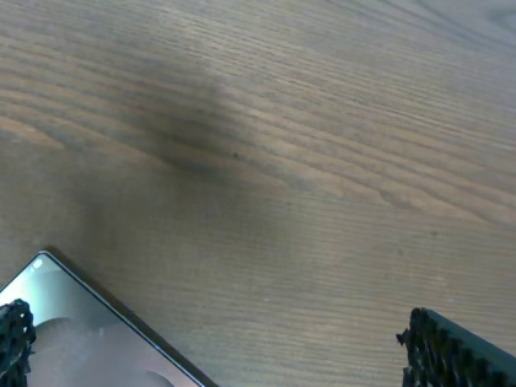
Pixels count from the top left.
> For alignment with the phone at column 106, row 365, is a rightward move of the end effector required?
No.
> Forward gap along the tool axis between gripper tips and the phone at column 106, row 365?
About 3.4 inches along the axis.
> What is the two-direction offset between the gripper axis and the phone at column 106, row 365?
Move the gripper 2.7 inches left and 4.6 inches down.
